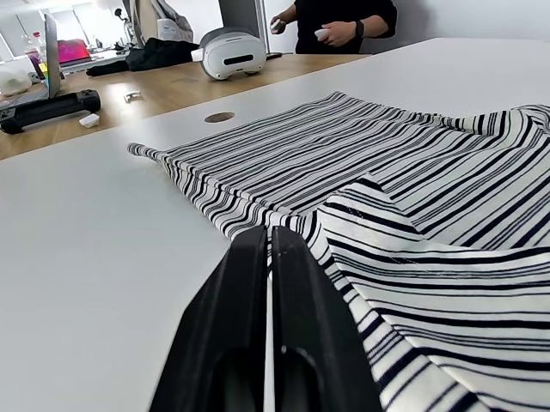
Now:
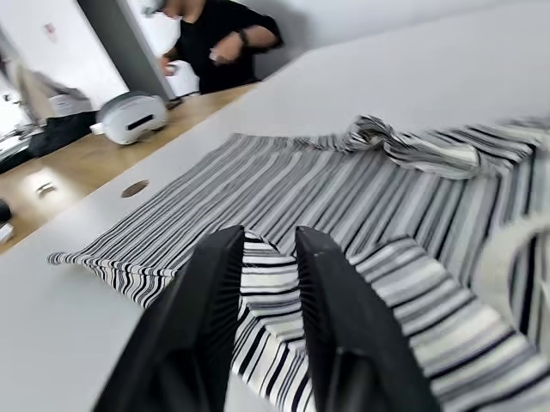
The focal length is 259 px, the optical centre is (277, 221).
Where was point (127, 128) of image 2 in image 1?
[224, 62]
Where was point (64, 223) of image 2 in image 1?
[145, 127]
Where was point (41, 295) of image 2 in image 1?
[111, 180]
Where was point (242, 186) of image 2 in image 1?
[339, 142]
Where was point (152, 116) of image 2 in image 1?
[252, 57]
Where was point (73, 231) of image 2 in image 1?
[153, 136]
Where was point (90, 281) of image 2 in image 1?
[161, 182]
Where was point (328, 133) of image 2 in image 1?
[454, 117]
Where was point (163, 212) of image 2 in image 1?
[246, 143]
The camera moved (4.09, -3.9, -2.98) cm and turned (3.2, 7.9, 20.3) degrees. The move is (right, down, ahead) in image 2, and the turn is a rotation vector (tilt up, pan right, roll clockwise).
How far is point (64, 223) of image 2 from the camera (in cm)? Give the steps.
Same point in image 1: (145, 127)
Lens distortion: small
Without the rotation = (145, 127) rotated by (-3.2, -7.9, -20.3) degrees = (74, 197)
Disparity in y = 197 - 223 = -26 px
Pixels from centre = 197 - 221 = -24 px
Depth = (focal length * move down - pixels from centre * move ahead) / disparity = (259 * (-3.9) - (-24) * (-2.98)) / (-26) = (-1010.1 - 71.52) / (-26) = -1081.62 / (-26) = 41.6 cm
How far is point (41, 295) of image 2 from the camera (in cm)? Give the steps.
Same point in image 1: (111, 180)
Lens distortion: small
Without the rotation = (111, 180) rotated by (-3.2, -7.9, -20.3) degrees = (54, 264)
Disparity in y = 264 - 295 = -31 px
Pixels from centre = 264 - 221 = 43 px
Depth = (focal length * move down - pixels from centre * move ahead) / disparity = (259 * (-3.9) - 43 * (-2.98)) / (-31) = (-1010.1 - (-128.14)) / (-31) = -881.96 / (-31) = 28.5 cm
